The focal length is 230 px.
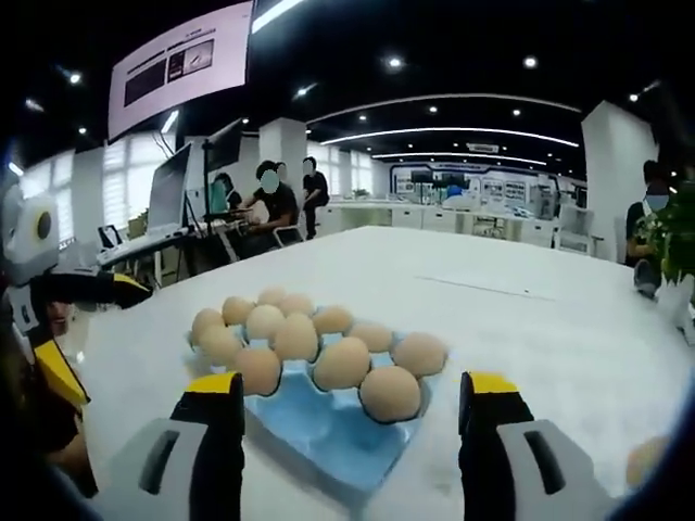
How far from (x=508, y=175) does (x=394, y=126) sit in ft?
10.13

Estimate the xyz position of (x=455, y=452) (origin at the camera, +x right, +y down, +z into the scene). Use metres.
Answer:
(0.059, 0.104, 0.089)

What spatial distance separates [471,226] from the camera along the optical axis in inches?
95.37

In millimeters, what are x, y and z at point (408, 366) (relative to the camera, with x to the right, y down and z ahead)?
(43, 73, 156)

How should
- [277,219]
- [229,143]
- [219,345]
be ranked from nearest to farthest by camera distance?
[219,345] < [229,143] < [277,219]

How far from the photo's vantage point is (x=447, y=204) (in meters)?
2.54

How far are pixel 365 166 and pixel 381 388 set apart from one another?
6.02 m

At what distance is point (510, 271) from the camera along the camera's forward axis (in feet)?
1.48

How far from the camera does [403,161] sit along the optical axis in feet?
17.21

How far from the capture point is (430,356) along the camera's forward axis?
0.16 m

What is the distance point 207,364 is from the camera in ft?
0.53

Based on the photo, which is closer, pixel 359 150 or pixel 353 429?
pixel 353 429

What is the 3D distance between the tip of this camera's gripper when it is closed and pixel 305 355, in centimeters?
6.9

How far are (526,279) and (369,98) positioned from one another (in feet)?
13.94

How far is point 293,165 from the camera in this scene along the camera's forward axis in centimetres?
401.9

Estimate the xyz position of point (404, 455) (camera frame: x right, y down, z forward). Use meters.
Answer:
(0.029, 0.103, 0.093)

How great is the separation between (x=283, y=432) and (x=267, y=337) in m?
0.10

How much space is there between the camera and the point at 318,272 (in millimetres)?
489

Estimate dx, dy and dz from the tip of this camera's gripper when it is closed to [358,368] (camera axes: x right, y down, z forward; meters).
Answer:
(-0.006, 0.015, 0.023)

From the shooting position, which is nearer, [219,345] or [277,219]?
[219,345]

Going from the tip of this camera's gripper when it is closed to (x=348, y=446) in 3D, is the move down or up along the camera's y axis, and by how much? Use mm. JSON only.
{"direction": "down", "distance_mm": 50}

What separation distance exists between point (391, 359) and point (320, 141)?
6.20m

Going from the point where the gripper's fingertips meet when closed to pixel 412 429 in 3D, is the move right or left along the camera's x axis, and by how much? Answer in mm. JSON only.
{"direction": "right", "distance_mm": 25}

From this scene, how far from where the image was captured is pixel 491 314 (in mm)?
289

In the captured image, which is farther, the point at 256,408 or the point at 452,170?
the point at 452,170

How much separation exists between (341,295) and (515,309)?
0.948 ft

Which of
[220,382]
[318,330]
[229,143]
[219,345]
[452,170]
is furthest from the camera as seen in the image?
[452,170]
